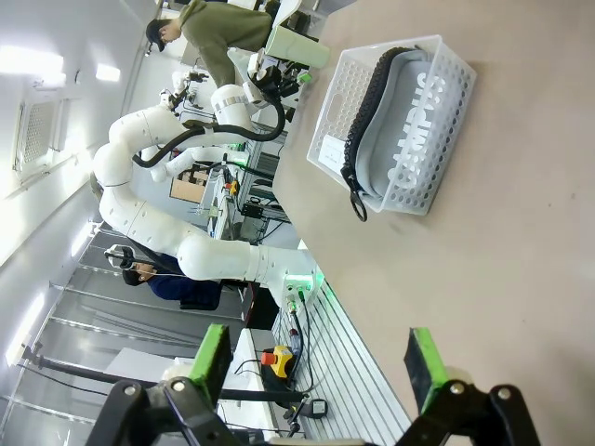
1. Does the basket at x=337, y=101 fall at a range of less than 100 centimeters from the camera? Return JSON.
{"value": true}
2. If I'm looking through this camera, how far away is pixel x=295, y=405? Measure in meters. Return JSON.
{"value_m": 0.863}
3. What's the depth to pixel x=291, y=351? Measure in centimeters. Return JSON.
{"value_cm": 103.3}
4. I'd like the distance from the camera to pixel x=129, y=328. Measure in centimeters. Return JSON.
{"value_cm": 337.2}
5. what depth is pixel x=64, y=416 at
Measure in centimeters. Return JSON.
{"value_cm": 211.4}
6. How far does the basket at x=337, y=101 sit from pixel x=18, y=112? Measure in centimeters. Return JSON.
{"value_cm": 335.4}
